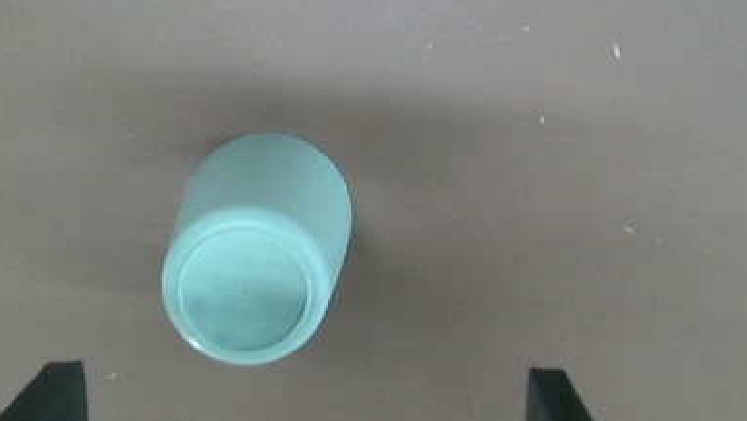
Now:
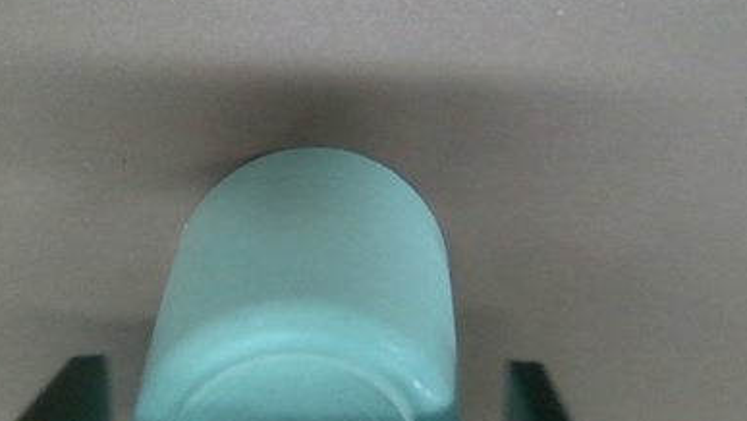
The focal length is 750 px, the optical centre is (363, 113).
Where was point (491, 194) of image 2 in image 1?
[380, 168]
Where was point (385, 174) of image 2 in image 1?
[314, 152]
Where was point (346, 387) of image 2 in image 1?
[272, 248]
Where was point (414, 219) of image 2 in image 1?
[328, 179]
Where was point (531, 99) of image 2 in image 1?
[406, 111]
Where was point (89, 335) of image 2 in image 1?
[126, 244]
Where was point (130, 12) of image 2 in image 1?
[163, 45]
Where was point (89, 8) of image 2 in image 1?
[139, 42]
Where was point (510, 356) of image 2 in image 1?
[389, 270]
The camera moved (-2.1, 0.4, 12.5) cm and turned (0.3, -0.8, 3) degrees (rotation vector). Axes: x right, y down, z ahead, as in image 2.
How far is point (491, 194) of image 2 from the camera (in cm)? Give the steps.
Match in image 1: (380, 168)
Lens distortion: small
Corrected for the turn = (380, 168) rotated by (-0.3, 0.8, -3) degrees = (393, 171)
Shift in x = 393 - 491 = -98 px
Pixels from centre = 393 - 363 = 30 px
Depth = (focal length · move right - pixels from centre · move ahead) / shift = (750 · (-2.1) - 30 · 12.5) / (-98) = (-1575 - 375) / (-98) = -1950 / (-98) = 19.9 cm
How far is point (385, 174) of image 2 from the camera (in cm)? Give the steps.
Match in image 1: (314, 152)
Lens distortion: small
Corrected for the turn = (314, 152) rotated by (-0.3, 0.8, -3) degrees = (327, 158)
Shift in x = 327 - 385 = -58 px
Pixels from centre = 327 - 363 = -36 px
Depth = (focal length · move right - pixels from centre · move ahead) / shift = (750 · (-2.1) - (-36) · 12.5) / (-58) = (-1575 - (-450)) / (-58) = -1125 / (-58) = 19.4 cm
